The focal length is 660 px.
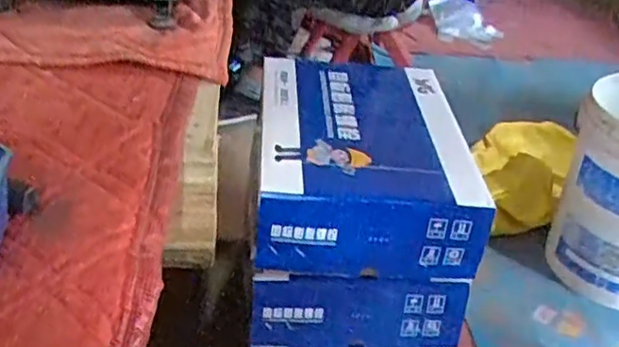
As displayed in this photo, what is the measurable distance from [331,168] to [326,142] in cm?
7.8

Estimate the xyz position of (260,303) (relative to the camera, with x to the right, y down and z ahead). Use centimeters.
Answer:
(-6.4, 17.0, 86.5)

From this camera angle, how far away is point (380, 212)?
79.8 centimetres

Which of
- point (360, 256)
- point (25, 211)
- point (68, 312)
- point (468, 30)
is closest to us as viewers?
point (68, 312)

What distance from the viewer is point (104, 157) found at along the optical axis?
0.628 m

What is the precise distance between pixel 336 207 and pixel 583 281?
0.682 metres

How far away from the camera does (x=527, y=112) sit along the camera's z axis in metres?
2.151

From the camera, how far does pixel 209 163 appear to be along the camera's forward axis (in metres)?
0.700

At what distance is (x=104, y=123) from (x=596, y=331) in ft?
3.140

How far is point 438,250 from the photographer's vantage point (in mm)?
821

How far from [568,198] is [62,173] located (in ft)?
3.001

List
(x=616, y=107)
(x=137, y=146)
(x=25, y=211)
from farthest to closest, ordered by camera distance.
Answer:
(x=616, y=107) → (x=137, y=146) → (x=25, y=211)

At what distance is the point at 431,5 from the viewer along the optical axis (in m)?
2.567

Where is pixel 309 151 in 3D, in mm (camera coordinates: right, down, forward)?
(1, -29, 860)

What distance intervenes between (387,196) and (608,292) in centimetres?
65.8

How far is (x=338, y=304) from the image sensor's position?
877 millimetres

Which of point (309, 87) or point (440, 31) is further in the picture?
point (440, 31)

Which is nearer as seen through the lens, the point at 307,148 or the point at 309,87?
the point at 307,148

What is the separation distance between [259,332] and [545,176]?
76.9cm

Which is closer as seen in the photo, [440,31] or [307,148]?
[307,148]

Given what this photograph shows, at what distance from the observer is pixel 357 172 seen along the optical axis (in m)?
0.824

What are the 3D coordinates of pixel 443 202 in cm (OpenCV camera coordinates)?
(16.3, 3.5, 79.7)

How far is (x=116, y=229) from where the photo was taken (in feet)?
1.789
